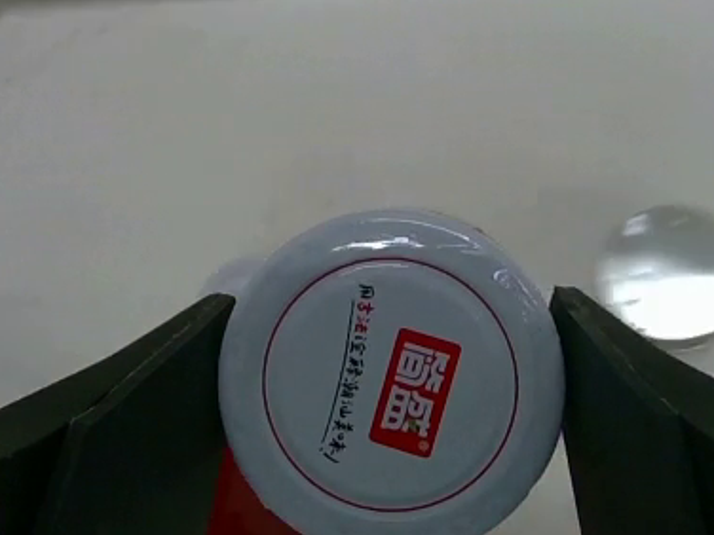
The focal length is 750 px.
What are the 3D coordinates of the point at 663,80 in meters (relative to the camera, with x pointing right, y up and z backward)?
(0.211, 0.129, -0.491)

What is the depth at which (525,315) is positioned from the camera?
123 mm

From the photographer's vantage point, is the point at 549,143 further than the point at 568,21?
No

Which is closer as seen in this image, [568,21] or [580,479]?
[580,479]

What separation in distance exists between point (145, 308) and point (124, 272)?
0.039 m

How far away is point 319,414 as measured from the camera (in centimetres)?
12.9

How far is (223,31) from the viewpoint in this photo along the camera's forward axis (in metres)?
0.652

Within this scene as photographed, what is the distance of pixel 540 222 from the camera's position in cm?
48.1

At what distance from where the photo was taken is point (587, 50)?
52.1 cm

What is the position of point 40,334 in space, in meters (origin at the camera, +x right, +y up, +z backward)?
(-0.235, -0.049, -0.582)

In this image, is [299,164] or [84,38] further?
[84,38]

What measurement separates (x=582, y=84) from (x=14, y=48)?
550 millimetres

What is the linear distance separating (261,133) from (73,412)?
1.691 feet

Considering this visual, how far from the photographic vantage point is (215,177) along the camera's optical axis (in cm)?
58.8

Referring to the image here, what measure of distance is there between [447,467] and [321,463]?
0.021 meters

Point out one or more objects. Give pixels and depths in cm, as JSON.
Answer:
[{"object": "white-capped jar", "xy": [394, 414], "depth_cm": 12.7}]

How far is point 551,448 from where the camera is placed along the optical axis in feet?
0.415

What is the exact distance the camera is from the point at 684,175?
1.511 feet
